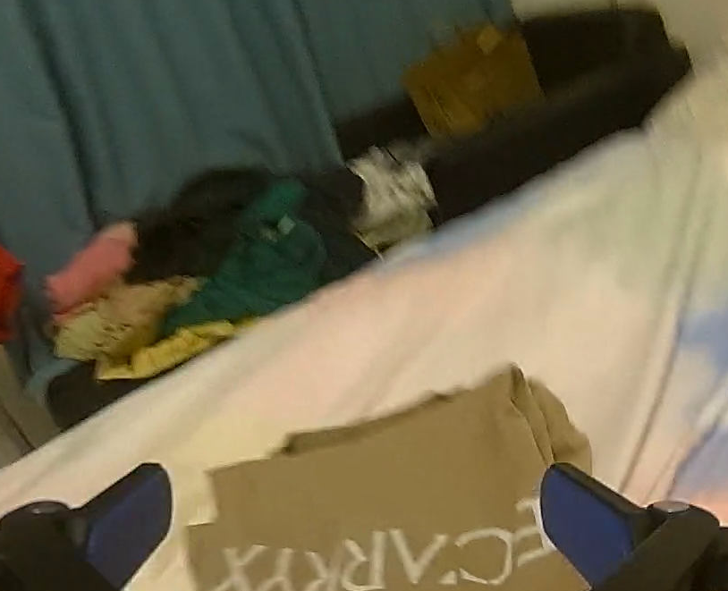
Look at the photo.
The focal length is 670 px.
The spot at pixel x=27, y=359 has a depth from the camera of 145.1 centimetres.
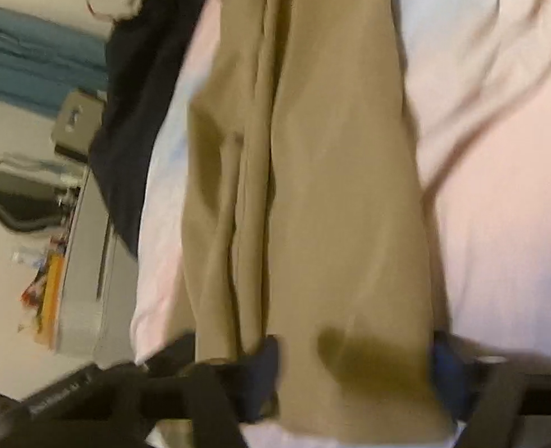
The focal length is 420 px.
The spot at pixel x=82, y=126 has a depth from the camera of 136.4 centimetres.
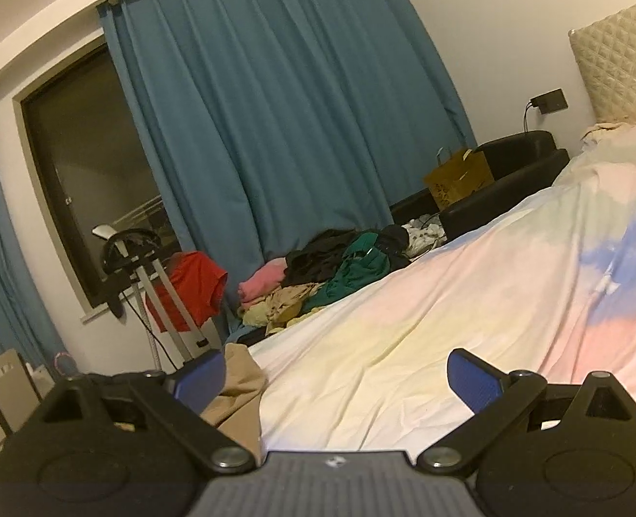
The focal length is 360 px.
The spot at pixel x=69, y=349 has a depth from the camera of 162.1 centimetres.
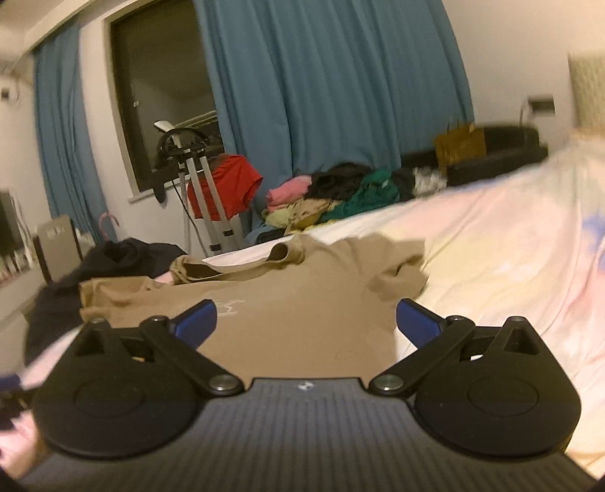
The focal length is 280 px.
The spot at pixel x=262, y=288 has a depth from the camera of 46.3 centimetres.
